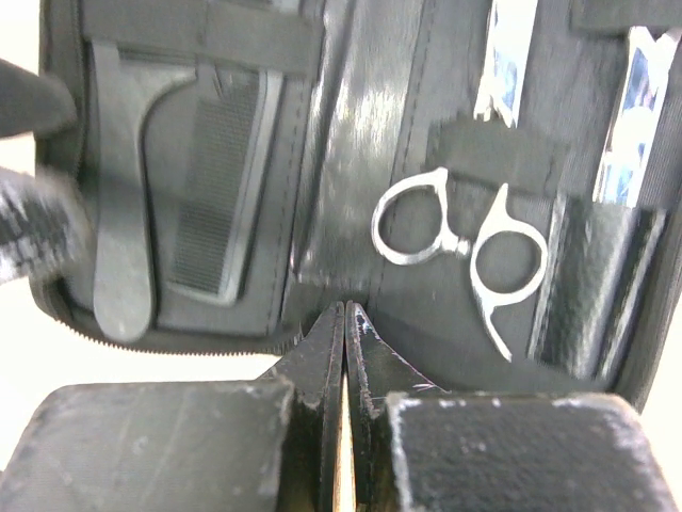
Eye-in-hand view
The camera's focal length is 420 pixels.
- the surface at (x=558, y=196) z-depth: 12.7 cm.
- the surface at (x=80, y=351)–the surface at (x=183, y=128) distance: 11.5 cm.
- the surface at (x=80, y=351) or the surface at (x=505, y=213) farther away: The surface at (x=80, y=351).
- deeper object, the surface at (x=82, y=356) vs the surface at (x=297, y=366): The surface at (x=82, y=356).
